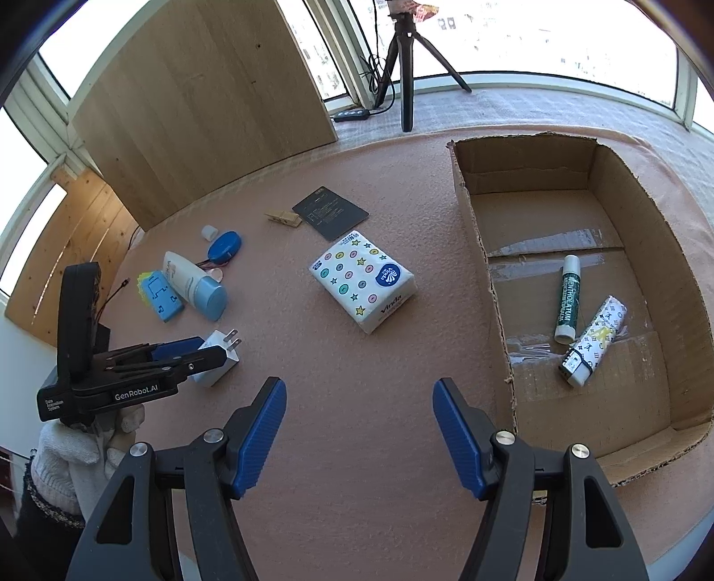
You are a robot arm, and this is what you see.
**What's the range from the camera to the tissue pack located at (x=364, y=282)?**
0.20 m

**Find the depth of the green lip balm located at (x=567, y=300).**
0.15 m

**how far is the patterned tube located at (x=594, y=340) from pixel (x=307, y=170) in real life**
0.39 m

**Looking at this photo, what's the depth of the patterned tube located at (x=594, y=340)?**
0.13 m

**What distance is there between pixel (x=226, y=350) and the tissue pack located at (x=364, y=282)?**
0.15 m

**Estimate depth: pixel (x=307, y=170).**
0.36 m

**Between pixel (x=557, y=230) and pixel (x=513, y=192), what's closest to the camera?**
pixel (x=557, y=230)

